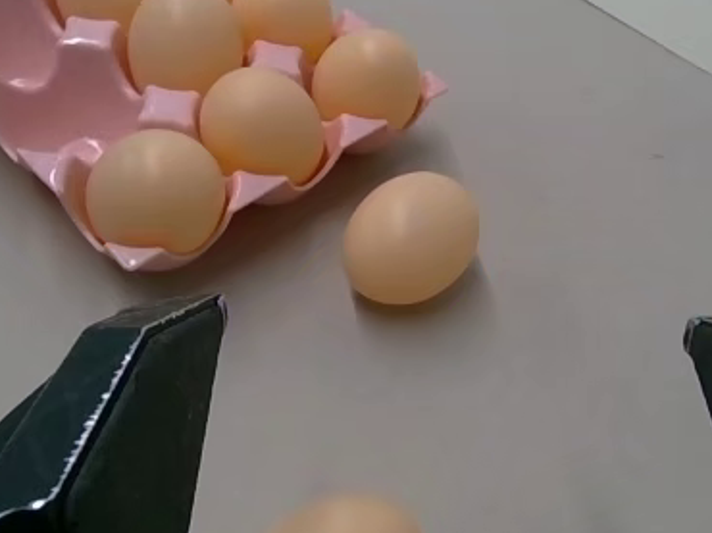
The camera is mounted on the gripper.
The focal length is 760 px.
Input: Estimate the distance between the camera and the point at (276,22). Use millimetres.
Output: About 282 millimeters.
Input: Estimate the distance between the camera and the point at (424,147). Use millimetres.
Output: About 286 millimeters.
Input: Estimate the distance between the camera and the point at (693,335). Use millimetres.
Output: About 101 millimeters.
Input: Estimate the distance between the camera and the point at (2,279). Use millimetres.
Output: About 234 millimeters.
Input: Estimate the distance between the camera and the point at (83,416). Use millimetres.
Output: About 65 millimeters.
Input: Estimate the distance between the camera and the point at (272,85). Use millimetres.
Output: About 244 millimeters.
